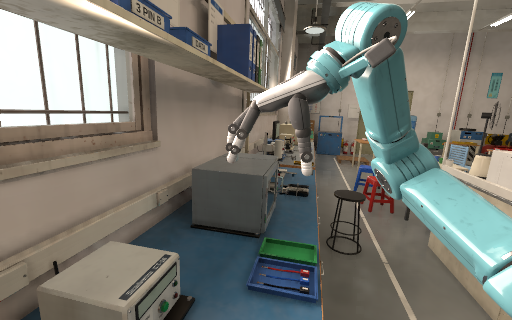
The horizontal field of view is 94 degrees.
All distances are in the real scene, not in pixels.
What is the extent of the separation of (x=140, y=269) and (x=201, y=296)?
8.49 inches

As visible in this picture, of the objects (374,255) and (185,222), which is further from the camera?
(374,255)

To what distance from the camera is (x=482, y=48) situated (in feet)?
23.718

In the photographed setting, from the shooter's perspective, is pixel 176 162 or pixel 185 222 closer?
pixel 185 222

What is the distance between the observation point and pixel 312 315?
2.114ft

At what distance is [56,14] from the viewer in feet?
1.562

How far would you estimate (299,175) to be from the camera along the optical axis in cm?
209.1

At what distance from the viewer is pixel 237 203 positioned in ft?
3.394

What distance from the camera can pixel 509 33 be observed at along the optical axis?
7024 mm

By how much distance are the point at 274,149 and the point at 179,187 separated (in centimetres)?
99.0

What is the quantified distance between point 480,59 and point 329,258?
348.22 inches

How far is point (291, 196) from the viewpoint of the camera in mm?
1556

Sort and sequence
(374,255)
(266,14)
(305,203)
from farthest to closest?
(266,14) > (374,255) > (305,203)

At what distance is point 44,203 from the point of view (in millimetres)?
637

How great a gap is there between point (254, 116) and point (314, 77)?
9.5 centimetres

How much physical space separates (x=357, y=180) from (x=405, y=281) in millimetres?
2347

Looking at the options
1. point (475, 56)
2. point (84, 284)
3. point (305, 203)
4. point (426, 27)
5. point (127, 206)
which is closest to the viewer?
point (84, 284)

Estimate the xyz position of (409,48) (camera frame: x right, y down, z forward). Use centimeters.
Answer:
(487.4, -354.1, 764.4)

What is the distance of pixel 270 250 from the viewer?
93.2cm

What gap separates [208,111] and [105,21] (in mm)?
1088

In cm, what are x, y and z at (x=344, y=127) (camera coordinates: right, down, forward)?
(312.9, -114.9, 851.1)

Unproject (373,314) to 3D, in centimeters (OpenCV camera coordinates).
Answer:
(80.5, 105.8, 164.9)

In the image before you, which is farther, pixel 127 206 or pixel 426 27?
pixel 426 27
